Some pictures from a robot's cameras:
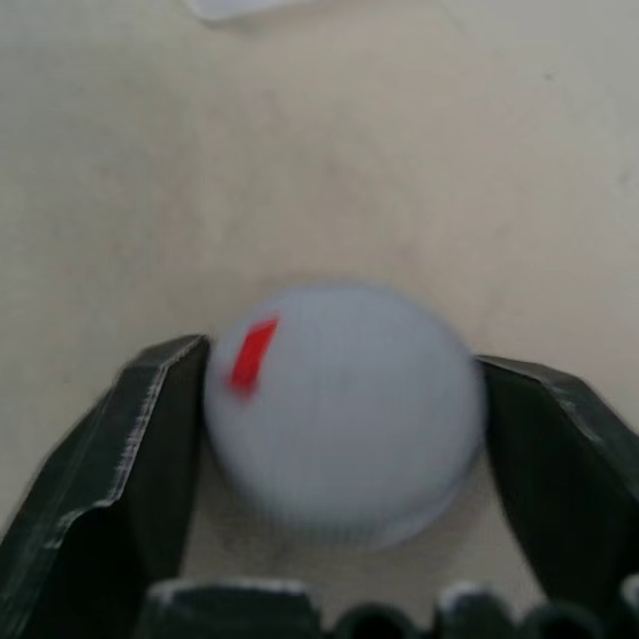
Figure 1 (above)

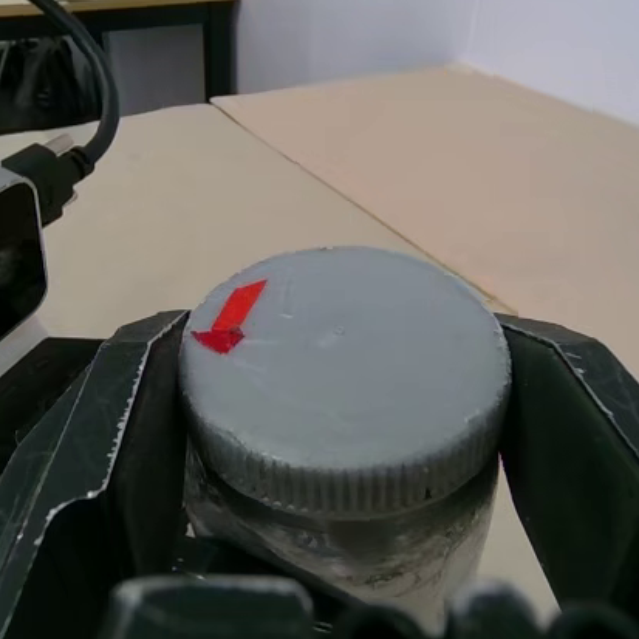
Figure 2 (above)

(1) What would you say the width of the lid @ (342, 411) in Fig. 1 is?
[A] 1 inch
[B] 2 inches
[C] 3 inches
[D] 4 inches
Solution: [B] 2 inches
